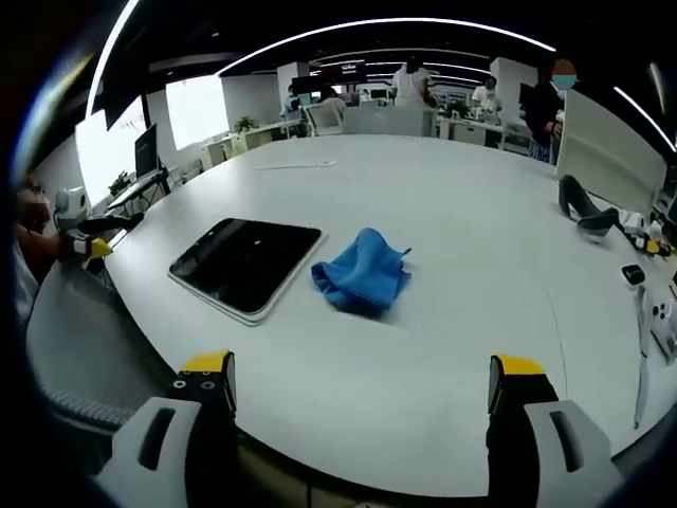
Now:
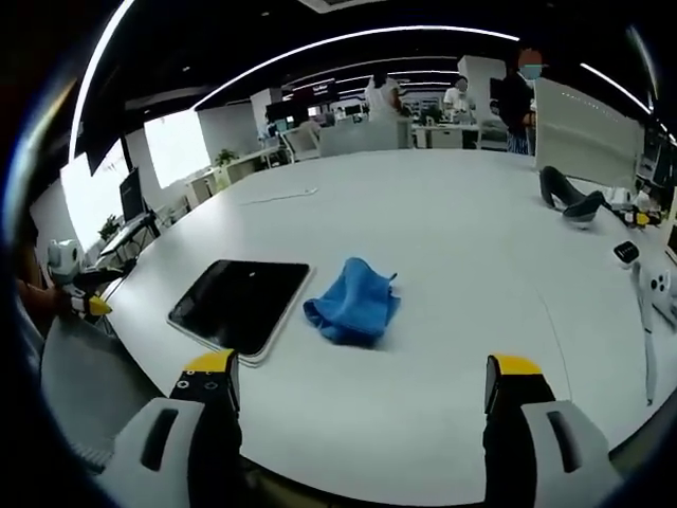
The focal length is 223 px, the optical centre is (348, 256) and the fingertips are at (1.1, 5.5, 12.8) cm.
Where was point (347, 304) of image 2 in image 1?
[357, 272]
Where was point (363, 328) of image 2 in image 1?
[371, 297]
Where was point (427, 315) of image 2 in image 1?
[436, 296]
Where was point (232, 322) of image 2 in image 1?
[234, 280]
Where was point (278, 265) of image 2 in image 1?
[289, 227]
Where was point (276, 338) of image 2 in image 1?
[279, 297]
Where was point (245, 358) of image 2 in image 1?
[244, 315]
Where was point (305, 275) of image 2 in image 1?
[316, 240]
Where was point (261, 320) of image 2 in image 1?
[265, 279]
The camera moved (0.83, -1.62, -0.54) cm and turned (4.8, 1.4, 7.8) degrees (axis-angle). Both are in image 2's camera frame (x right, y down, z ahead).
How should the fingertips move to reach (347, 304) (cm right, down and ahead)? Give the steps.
In image 1: (357, 272)
Lens distortion: too large to triangulate
Depth by eye ~ 20.7 cm
Right of the camera = (x - centre x) * depth / focal length = (347 - 348) * 20.7 / 223 = -0.1 cm
Down from the camera = (y - centre y) * depth / focal length = (304 - 256) * 20.7 / 223 = 4.5 cm
Offset = (right, down, depth) - fingertips = (-0.1, 4.5, 20.7) - (1.1, 5.5, 12.8) = (-1.2, -1.0, 7.9) cm
If I closed now, would that point be between the fingertips? no
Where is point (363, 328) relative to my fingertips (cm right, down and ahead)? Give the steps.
In image 1: (371, 297)
Lens distortion: too large to triangulate
Depth by eye ~ 19.1 cm
Right of the camera ~ 1.3 cm
Down from the camera ~ 6.4 cm
Offset = (right, down, depth) - fingertips = (1.3, 6.4, 19.1) - (1.1, 5.5, 12.8) = (0.2, 0.9, 6.3) cm
If I closed now, would that point be between the fingertips? no
